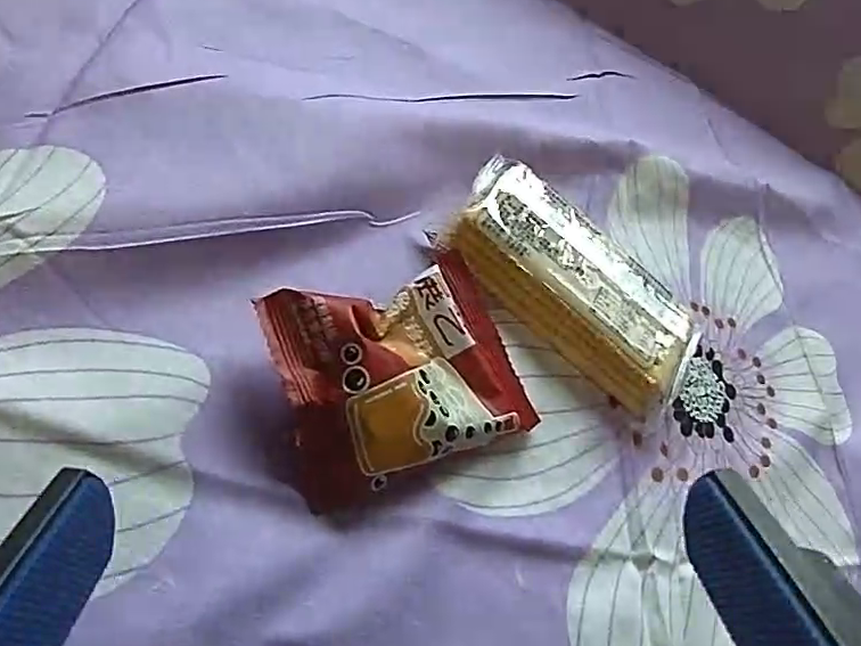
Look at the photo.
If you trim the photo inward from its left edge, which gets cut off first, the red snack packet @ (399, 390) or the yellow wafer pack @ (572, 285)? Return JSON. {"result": "the red snack packet"}
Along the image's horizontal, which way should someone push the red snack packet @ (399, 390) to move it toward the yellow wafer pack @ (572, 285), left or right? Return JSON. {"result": "right"}
